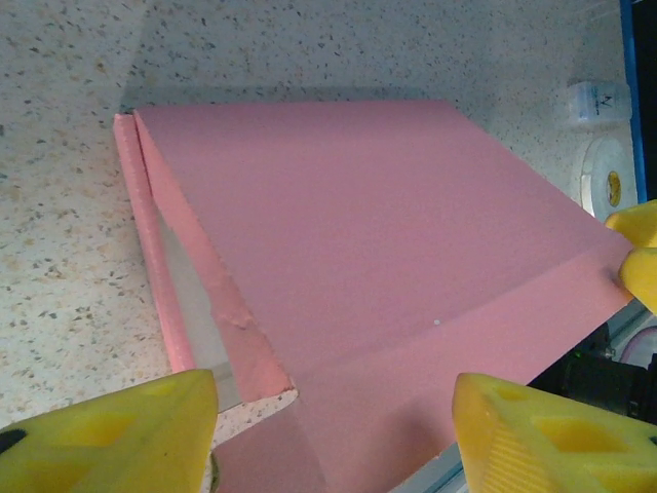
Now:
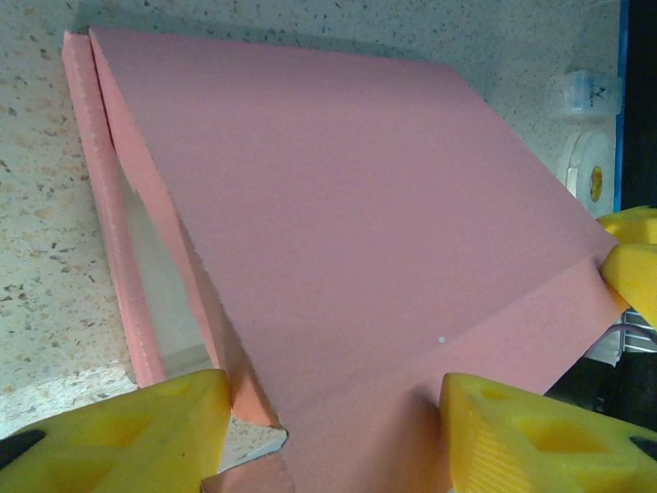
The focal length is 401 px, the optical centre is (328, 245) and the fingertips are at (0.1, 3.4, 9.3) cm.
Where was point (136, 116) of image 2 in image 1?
[171, 167]
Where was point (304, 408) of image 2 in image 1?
[314, 372]
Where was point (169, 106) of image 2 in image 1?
[197, 156]
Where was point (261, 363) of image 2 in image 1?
[276, 339]
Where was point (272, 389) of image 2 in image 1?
[285, 359]
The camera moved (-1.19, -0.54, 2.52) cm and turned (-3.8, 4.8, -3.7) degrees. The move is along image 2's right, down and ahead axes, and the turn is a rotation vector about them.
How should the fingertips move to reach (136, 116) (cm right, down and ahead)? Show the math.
Same point in image 1: (171, 167)
Lens distortion: small
Corrected for the turn = (171, 167) rotated by (3.8, -4.8, 3.7) degrees = (134, 124)
Parallax in y = 124 − 116 = 8 px, too small to triangulate
Depth by eye ≈ 10.8 cm
Right of the camera = (x − centre x) × depth ÷ focal length = (136 − 328) × 10.8 ÷ 401 = -5.2 cm
Down from the camera = (y − centre y) × depth ÷ focal length = (116 − 245) × 10.8 ÷ 401 = -3.5 cm
From the fingertips = (right, down, depth) − fingertips = (-5.2, -3.5, 10.8) − (0.1, 3.4, 9.3) = (-5.3, -6.9, 1.5) cm
Between the fingers? no
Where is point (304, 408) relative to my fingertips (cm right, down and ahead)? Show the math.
Same point in image 1: (314, 372)
Lens distortion: small
Corrected for the turn = (314, 372) rotated by (3.8, -4.8, 3.7) degrees = (274, 342)
Parallax in y = 342 − 408 = -66 px
Pixels from centre = 342 − 245 = 97 px
Depth = (focal length × move down − pixels from centre × move ahead) ÷ parallax = (401 × (-0.54) − 97 × 2.52) ÷ (-66) = (-216.54 − 244.44) ÷ (-66) = -460.98 ÷ (-66) = 7.0 cm
Right of the camera = (x − centre x) × depth ÷ focal length = (304 − 328) × 7.0 ÷ 401 = -0.4 cm
Down from the camera = (y − centre y) × depth ÷ focal length = (408 − 245) × 7.0 ÷ 401 = 2.8 cm
From the fingertips = (right, down, depth) − fingertips = (-0.4, 2.8, 7.0) − (0.1, 3.4, 9.3) = (-0.5, -0.6, -2.3) cm
Between the fingers? maybe
